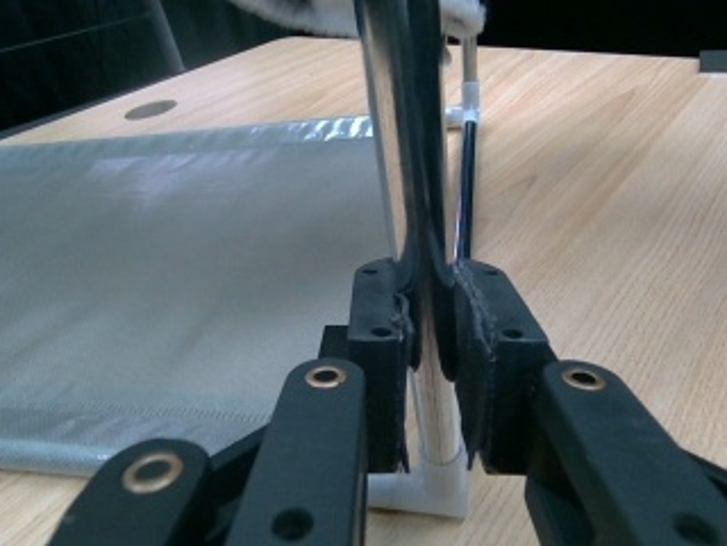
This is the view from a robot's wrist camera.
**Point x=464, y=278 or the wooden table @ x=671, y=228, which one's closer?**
point x=464, y=278

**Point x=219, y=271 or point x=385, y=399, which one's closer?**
point x=385, y=399

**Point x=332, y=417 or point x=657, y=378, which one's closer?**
point x=332, y=417

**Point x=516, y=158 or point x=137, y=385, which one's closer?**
point x=137, y=385

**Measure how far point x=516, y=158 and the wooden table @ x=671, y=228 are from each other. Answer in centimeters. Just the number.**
10.0

